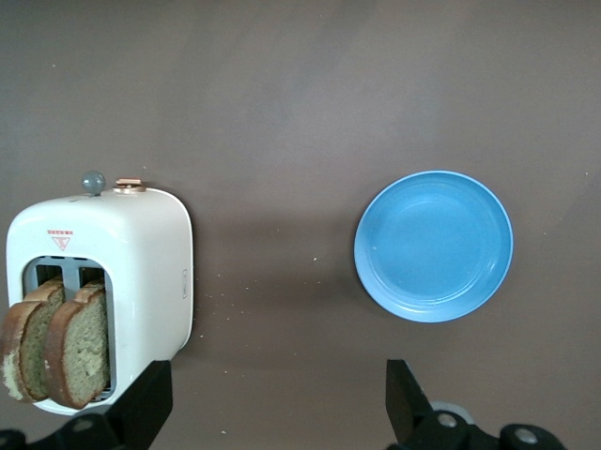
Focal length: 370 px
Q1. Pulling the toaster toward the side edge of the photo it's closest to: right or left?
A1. left

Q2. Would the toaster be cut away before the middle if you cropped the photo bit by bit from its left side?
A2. yes

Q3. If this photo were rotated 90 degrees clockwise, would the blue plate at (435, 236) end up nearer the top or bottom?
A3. bottom

